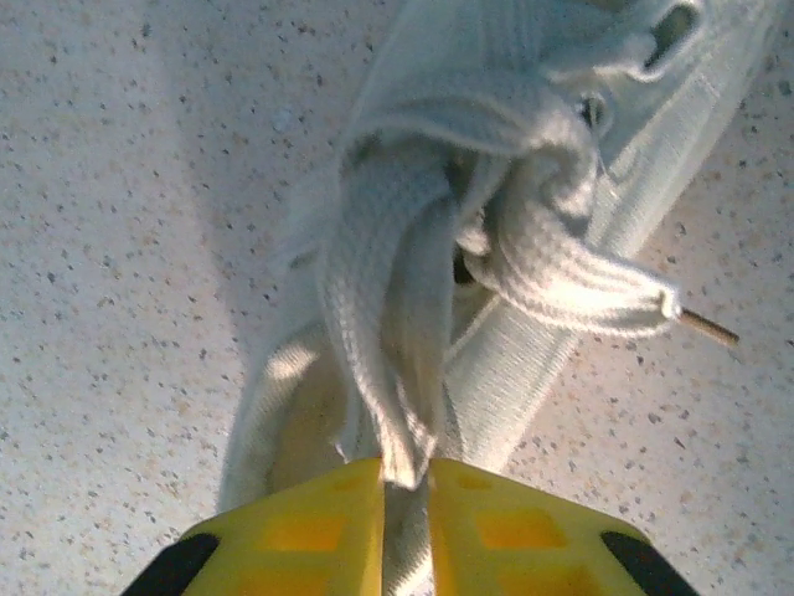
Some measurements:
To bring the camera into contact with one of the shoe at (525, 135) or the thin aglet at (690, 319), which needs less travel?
The shoe

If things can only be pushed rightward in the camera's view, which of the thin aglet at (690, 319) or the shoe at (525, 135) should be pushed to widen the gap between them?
The thin aglet

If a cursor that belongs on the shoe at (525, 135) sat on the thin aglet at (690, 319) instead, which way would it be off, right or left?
Right

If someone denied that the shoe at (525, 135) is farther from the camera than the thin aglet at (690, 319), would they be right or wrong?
Right

